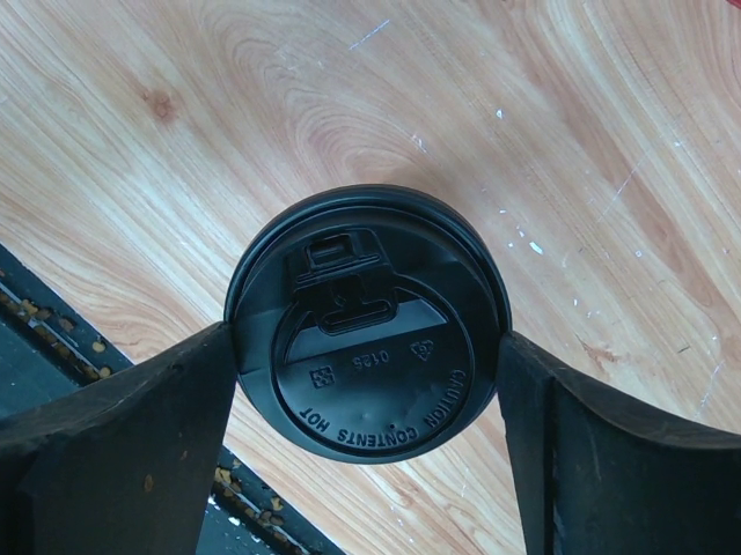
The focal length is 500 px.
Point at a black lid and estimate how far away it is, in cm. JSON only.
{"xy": [367, 315], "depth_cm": 13.7}
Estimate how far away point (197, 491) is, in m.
0.116
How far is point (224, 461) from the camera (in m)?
0.321
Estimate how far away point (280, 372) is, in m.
0.141
